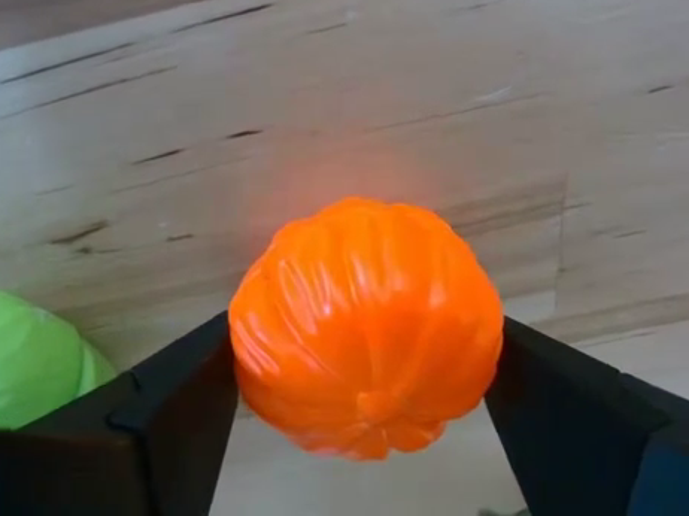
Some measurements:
width of the orange pumpkin in scene	4.7 centimetres
